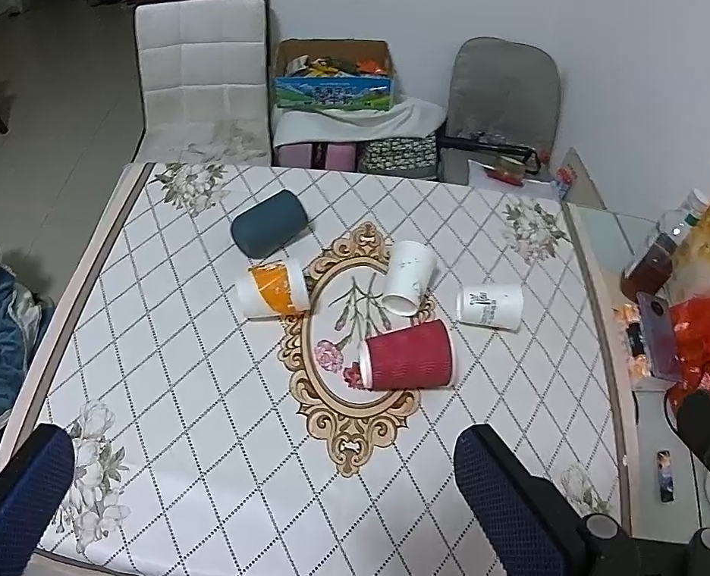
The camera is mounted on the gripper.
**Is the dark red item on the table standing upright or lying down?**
Lying on its side

**Which is closer to the camera if you compare point column 406, row 126 and the patterned table at column 183, row 421?**
The patterned table at column 183, row 421.

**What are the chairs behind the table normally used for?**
They are normally used for sitting on.

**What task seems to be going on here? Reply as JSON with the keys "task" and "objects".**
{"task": "picking up or tidying items on a table", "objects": "cups"}

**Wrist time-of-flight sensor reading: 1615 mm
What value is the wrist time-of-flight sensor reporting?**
The wrist time-of-flight sensor is reporting 1615 mm.

